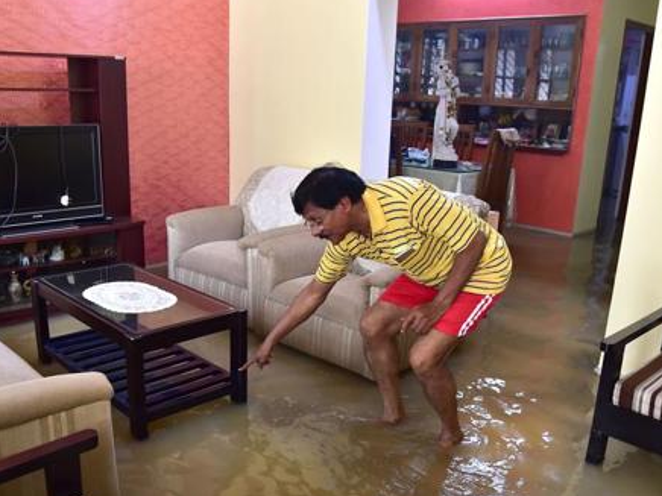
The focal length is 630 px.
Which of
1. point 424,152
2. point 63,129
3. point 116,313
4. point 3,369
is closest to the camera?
point 3,369

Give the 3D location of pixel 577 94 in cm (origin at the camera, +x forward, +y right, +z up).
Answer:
(573, 220, 137)

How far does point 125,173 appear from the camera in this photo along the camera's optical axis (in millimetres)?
3908

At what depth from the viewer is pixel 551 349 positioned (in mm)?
3442

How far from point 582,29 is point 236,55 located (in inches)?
122

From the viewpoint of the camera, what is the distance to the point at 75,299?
8.80 feet

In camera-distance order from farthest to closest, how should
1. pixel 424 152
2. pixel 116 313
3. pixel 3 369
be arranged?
pixel 424 152, pixel 116 313, pixel 3 369

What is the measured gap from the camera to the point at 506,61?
6.16m

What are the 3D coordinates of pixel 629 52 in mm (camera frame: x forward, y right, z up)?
(7015, 3246, 2136)

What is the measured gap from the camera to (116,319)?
2.49 meters

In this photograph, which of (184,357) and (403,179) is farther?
(184,357)

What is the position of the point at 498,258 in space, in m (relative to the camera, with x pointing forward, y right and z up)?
(2.29, 0.60, -0.04)

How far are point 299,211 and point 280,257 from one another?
1.16m

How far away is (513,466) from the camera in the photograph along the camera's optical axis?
236 cm

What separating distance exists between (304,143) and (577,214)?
10.1 feet

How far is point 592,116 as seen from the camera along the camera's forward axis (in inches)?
227

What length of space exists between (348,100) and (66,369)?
2239 millimetres

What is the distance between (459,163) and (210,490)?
12.3ft

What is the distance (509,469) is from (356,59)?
2.48 metres

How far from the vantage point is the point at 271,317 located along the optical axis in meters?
3.21

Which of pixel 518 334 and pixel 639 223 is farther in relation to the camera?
pixel 518 334

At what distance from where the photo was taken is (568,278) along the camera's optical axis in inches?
187

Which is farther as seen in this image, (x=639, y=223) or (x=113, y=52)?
(x=113, y=52)
